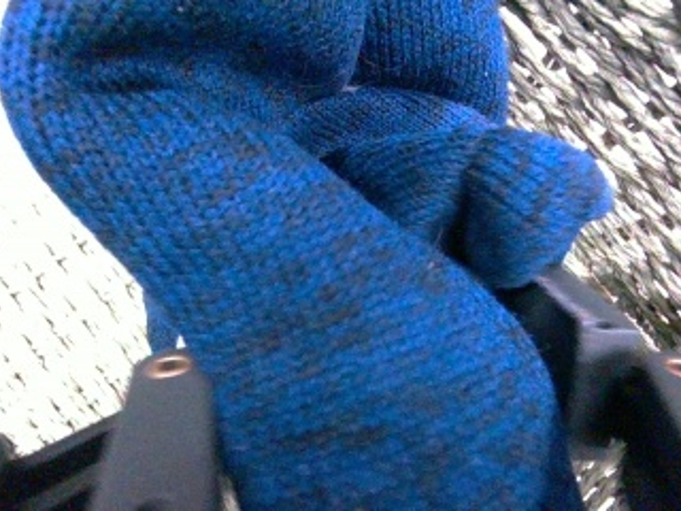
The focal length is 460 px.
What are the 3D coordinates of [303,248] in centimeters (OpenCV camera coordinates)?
(-0.5, -0.1, 6.5)

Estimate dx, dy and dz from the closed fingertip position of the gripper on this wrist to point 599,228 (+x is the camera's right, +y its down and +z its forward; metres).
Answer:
(0.077, -0.017, 0.045)

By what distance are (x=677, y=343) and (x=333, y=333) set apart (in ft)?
0.521

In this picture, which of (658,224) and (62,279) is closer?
(658,224)

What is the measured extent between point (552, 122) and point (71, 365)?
19.2 cm

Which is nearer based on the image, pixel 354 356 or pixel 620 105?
pixel 354 356

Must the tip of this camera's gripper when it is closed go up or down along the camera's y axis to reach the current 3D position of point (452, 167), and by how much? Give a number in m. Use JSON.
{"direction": "up", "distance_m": 0.022}

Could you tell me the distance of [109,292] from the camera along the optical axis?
0.601 feet

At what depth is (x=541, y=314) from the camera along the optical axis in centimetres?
8.1

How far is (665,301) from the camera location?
15.2 cm

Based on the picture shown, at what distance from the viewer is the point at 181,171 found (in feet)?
0.206

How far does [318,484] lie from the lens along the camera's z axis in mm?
63

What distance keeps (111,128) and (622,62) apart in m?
0.107

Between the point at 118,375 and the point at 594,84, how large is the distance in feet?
0.609

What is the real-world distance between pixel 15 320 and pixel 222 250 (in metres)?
0.163

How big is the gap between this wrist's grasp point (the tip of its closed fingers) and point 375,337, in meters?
0.050

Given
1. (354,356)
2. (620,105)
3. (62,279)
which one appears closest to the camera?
(354,356)

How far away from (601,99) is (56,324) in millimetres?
200

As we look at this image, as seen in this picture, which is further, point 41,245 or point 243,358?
point 41,245

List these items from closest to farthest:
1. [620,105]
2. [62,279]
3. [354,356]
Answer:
[354,356], [620,105], [62,279]

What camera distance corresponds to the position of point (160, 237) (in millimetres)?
63

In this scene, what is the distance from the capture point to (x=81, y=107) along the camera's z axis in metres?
0.062

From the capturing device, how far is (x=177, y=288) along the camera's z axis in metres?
0.066

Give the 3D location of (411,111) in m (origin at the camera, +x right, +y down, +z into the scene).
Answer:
(0.013, -0.026, 0.082)

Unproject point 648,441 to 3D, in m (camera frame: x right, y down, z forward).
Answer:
(0.043, 0.026, 0.062)

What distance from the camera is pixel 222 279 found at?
0.212 ft

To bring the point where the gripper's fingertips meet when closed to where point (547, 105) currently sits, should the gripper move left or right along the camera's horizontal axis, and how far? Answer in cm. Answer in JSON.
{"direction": "right", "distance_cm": 4.9}
